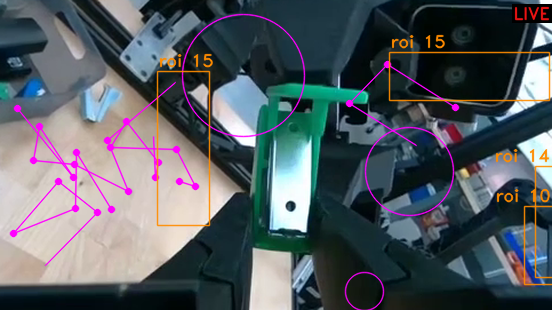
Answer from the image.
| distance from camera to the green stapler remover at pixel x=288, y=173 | 4 in |
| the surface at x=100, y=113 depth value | 17 in |
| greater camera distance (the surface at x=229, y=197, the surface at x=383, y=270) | the surface at x=229, y=197 |
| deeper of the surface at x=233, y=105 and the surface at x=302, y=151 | the surface at x=233, y=105 |
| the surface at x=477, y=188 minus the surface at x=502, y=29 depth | 139 in |
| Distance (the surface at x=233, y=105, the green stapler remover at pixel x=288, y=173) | 26 in |
